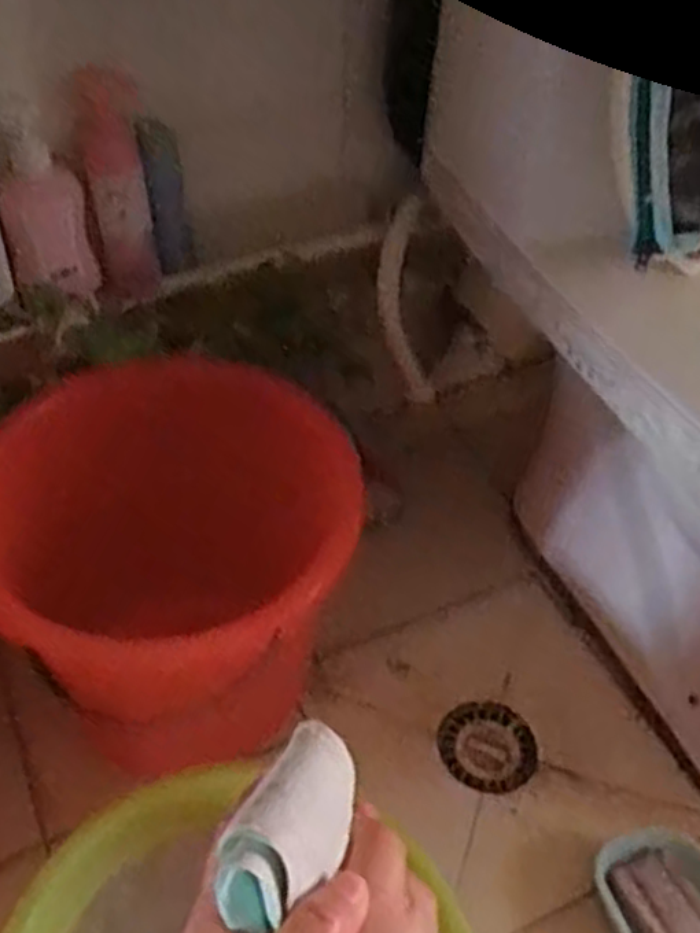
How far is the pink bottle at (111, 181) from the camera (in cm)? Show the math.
Endpoints: (98, 66), (131, 298)
Real span ≈ 19.2 cm
Span in pixels = √((131 − 98)² + (298 − 66)²) = 234 px
Focal length ≈ 940 px
Depth = focal length × real span ÷ span in pixels = 940 × 19.2 ÷ 234 = 77.1 cm
